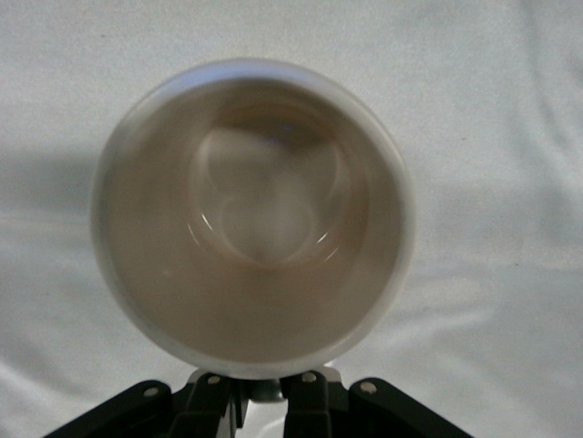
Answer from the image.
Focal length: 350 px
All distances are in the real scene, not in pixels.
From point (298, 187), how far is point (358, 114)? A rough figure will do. Around 47 mm.
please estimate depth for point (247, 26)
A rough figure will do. It's roughly 185 mm from the lens.
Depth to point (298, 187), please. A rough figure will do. Somewhere near 175 mm.
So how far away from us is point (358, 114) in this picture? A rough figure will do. Its depth is about 176 mm.
